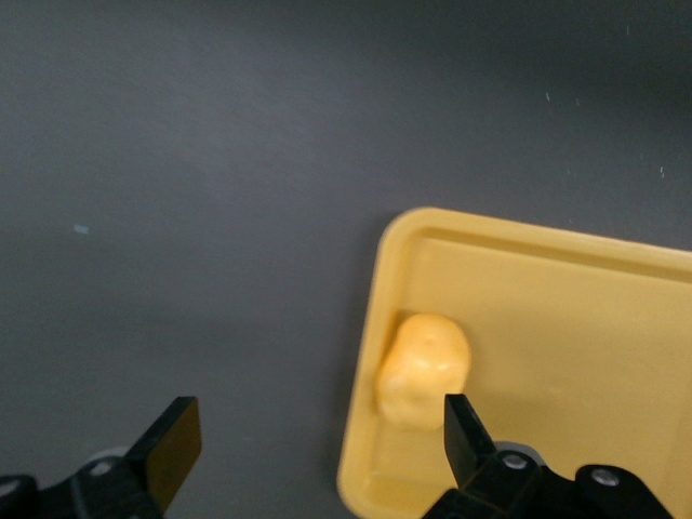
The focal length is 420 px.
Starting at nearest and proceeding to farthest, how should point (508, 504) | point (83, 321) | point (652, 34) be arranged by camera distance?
point (508, 504), point (652, 34), point (83, 321)

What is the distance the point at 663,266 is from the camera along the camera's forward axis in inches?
12.24

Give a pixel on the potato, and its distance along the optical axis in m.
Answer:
[423, 367], 0.311 m

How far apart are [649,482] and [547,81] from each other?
0.344 m

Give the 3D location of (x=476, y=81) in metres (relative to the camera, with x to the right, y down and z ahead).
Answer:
(0.099, -0.143, 0.326)

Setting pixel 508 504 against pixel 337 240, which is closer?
pixel 508 504

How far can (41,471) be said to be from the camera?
0.399 metres

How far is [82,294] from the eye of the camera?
1.225ft

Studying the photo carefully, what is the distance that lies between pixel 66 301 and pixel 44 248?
0.051 m

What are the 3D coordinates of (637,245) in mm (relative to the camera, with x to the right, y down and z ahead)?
(211, -13, 304)

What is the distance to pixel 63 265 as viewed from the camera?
371 mm

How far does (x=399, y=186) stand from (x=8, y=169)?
0.341m

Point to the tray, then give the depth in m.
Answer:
(563,325), 0.342 m

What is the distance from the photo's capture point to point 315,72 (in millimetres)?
334

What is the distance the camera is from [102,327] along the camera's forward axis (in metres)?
0.376

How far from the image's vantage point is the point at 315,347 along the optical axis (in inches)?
14.32

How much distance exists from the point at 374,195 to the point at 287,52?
0.439 feet

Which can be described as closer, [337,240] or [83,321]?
[337,240]

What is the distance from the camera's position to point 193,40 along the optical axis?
0.338m
